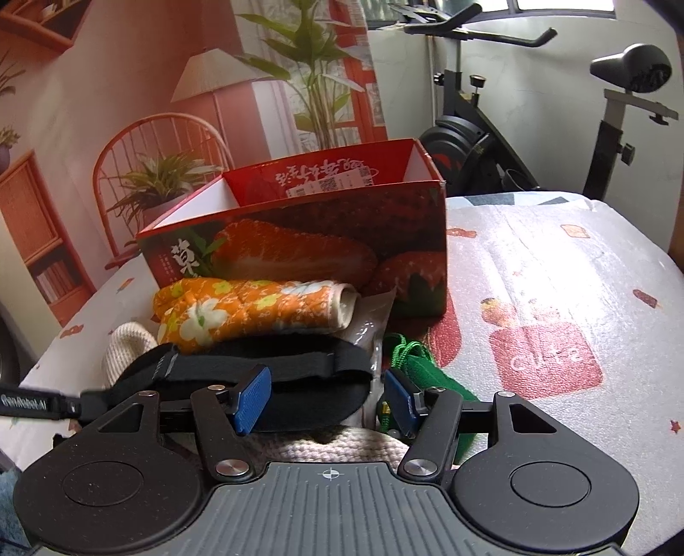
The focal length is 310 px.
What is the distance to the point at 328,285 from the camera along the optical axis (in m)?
0.22

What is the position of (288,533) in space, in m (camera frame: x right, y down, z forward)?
(-0.006, 0.038, 0.041)

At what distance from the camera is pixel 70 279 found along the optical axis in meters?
0.75

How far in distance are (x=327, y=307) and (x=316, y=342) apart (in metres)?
0.02

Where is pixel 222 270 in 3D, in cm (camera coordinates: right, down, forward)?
(-10.1, -2.8, 30.1)

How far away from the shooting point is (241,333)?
0.21 meters

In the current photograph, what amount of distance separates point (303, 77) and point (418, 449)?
96.4 centimetres

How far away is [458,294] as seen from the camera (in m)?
0.31

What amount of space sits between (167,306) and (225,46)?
787 millimetres

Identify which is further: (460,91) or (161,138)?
(460,91)

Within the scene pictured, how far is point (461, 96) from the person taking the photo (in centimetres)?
84.2

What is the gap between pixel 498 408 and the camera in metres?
0.08

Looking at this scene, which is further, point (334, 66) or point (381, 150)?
point (334, 66)

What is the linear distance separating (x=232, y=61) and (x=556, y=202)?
848 mm

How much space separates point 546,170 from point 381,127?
64.5 centimetres

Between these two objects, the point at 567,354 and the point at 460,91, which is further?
the point at 460,91

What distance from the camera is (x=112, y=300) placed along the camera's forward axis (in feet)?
1.61

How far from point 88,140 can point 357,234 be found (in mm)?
848

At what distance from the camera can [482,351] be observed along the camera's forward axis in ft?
0.80

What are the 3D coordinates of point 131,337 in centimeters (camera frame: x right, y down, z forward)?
(-16.9, 3.3, 24.0)

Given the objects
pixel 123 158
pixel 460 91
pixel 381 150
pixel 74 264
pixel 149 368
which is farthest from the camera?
pixel 460 91

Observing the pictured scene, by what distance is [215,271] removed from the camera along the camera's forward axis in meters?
0.30

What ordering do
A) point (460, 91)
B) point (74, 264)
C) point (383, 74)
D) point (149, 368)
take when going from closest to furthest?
point (149, 368) → point (74, 264) → point (460, 91) → point (383, 74)
